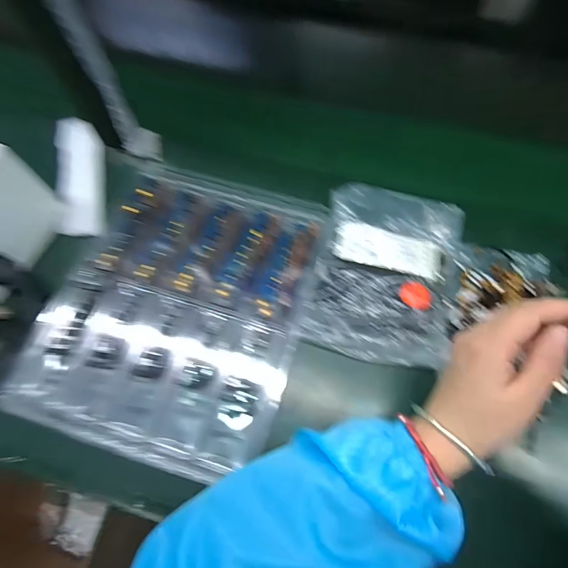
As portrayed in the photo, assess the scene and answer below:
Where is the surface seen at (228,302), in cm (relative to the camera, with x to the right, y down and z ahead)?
(-5.3, 1.8, 34.1)

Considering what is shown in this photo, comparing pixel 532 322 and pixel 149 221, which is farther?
pixel 149 221

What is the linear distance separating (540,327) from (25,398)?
39.8cm

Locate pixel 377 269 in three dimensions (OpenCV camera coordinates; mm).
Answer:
(93, -14, 349)

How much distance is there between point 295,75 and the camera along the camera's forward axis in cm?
104.7

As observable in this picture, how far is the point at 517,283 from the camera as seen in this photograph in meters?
0.355

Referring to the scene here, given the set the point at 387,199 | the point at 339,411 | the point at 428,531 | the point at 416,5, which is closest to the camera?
the point at 428,531

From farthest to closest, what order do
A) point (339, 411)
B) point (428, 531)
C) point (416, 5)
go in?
point (416, 5), point (339, 411), point (428, 531)

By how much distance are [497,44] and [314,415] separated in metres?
1.099

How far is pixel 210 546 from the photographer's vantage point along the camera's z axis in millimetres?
223

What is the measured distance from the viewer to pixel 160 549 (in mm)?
235

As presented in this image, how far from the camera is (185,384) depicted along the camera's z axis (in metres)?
0.313

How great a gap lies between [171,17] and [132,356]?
2.980ft

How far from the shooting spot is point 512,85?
37.62 inches

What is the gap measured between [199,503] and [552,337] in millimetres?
255

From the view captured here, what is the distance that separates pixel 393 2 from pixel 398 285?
3.180 ft

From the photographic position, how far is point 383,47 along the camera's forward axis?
1.014 metres

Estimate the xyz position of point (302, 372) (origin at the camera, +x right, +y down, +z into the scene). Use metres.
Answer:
(0.017, 0.084, 0.335)

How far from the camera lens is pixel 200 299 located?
1.127ft

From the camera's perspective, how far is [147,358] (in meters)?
0.325

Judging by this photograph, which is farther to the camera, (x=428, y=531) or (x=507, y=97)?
(x=507, y=97)

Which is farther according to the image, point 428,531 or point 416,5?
point 416,5

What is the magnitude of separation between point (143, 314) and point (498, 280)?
354 mm
